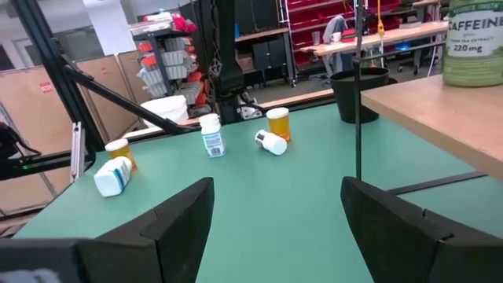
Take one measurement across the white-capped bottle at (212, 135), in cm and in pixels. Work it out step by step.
Real size ~ 8.9 cm
Edges: (207, 114), (217, 157)
Size in the image = sqrt((217 - 207)**2 + (157 - 114)**2) = 44 px
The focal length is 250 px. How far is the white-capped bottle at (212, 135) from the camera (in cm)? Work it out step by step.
Distance = focal length * real size / size in the image = 250 * 8.9 / 44 = 50.6 cm
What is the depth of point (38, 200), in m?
2.030
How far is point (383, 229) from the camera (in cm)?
7.7
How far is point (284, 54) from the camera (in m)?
3.952
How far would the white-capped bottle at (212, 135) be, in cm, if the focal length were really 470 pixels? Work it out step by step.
Distance = focal length * real size / size in the image = 470 * 8.9 / 44 = 95.1 cm
